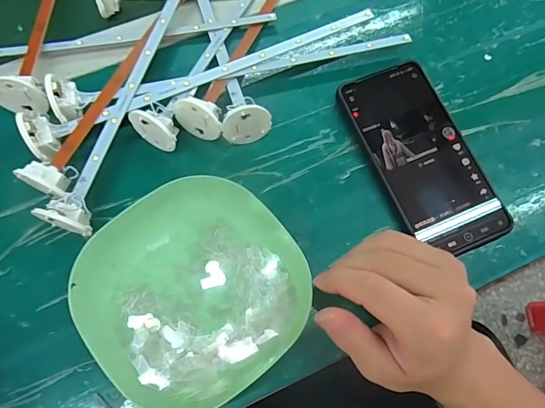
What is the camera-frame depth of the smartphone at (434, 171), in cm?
30.4
